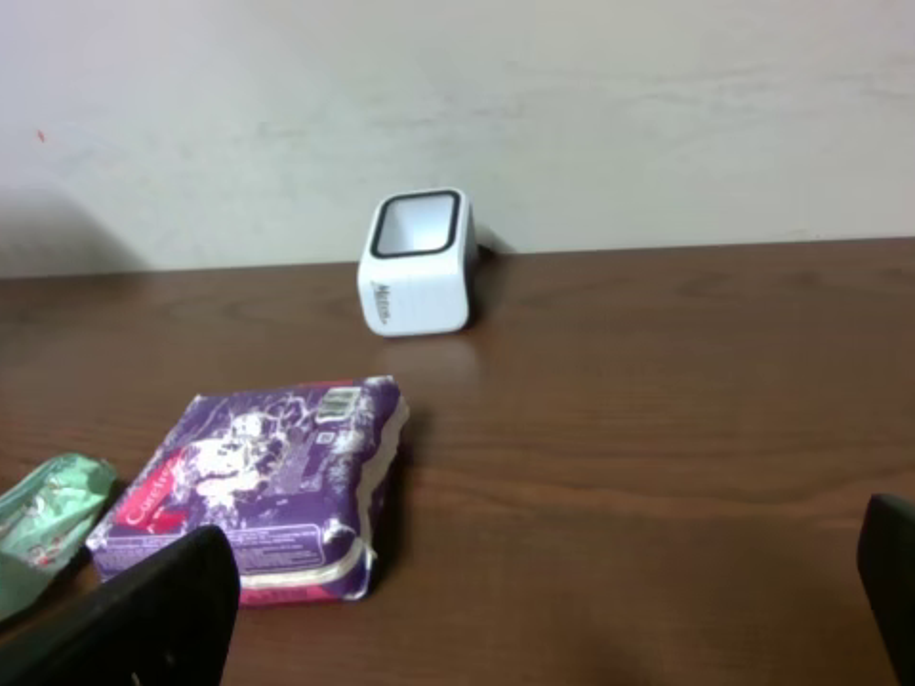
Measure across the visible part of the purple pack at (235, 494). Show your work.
True size ≈ 12.6 cm
Opposite edges: (118, 500), (383, 487)
Size in the image = √((383 − 118)² + (500 − 487)²) = 265 px
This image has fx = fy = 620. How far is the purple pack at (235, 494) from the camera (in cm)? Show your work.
Depth = focal length × true size ÷ size in the image = 620 × 12.6 ÷ 265 = 29.5 cm
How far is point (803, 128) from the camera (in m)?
0.525
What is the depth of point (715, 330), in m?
0.463
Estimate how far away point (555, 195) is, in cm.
59.8
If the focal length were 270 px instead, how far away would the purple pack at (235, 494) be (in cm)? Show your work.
Depth = focal length × true size ÷ size in the image = 270 × 12.6 ÷ 265 = 12.8 cm
